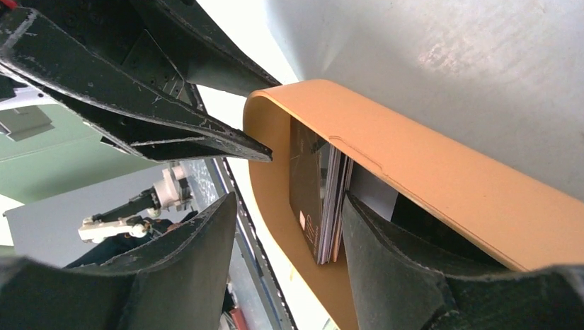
Q1. Is distance camera to the point at column 258, row 234 smaller than 0.79 m?
(1) No
(2) Yes
A1. 2

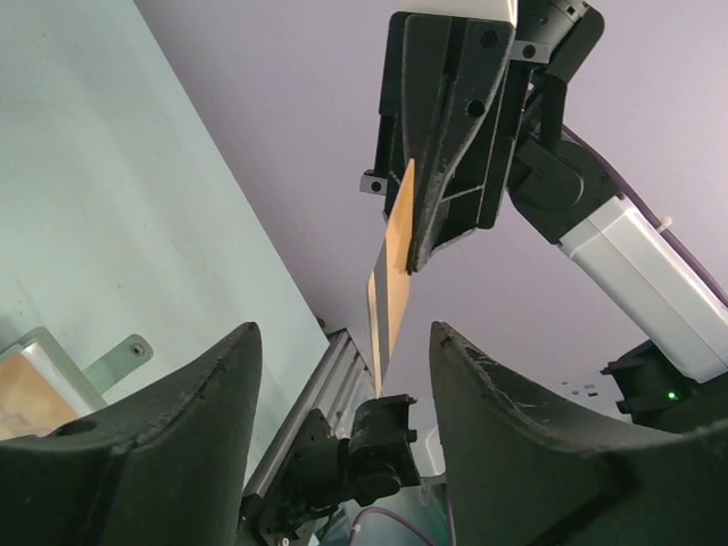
Q2. Is distance camera to the point at column 540, row 208 smaller than 0.5 m?
(1) Yes
(2) No
A2. 1

